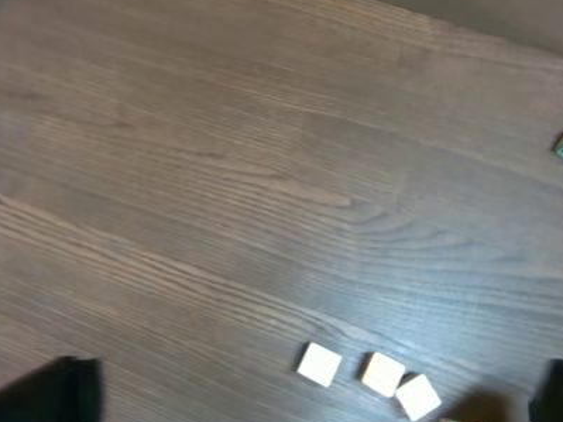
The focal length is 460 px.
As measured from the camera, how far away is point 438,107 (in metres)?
0.509

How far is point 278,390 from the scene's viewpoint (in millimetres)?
427

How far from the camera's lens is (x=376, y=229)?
46.9 cm

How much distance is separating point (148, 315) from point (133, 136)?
195 mm

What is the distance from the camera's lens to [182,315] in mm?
450

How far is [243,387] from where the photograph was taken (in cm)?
42.9

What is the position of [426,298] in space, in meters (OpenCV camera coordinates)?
(0.144, 0.087, 0.447)

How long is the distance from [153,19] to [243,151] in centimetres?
20.6

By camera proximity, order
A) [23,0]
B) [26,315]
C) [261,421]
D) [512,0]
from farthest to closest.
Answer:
[23,0]
[512,0]
[26,315]
[261,421]

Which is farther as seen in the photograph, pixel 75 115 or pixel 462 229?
pixel 75 115

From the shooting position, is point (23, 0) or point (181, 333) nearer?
point (181, 333)

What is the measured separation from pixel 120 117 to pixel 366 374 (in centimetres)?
37.3

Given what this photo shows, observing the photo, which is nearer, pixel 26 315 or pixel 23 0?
pixel 26 315

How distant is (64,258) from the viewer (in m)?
0.471

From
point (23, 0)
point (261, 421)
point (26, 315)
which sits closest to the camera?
point (261, 421)

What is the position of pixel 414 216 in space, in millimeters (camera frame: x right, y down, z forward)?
(138, 6, 472)

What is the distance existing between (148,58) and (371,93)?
25.9 cm

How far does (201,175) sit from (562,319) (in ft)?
1.296

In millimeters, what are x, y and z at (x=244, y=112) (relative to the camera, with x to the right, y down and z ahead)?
(-40, -109, 514)

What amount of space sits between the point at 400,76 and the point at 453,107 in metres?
0.070

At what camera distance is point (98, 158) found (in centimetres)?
50.3

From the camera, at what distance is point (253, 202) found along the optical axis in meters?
0.483

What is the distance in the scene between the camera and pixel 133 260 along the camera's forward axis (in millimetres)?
468
